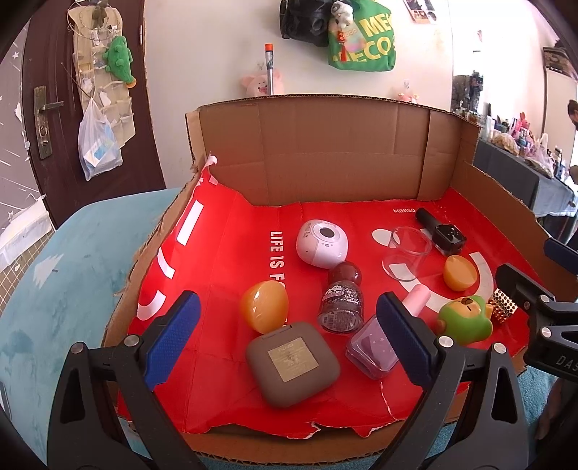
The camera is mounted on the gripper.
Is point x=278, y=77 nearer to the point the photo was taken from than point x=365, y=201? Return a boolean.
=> False
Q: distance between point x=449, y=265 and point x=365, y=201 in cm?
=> 15.1
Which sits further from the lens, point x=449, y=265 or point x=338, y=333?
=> point x=449, y=265
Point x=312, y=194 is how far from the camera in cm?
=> 28.2
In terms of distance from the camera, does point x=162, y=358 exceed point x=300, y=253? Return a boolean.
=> False
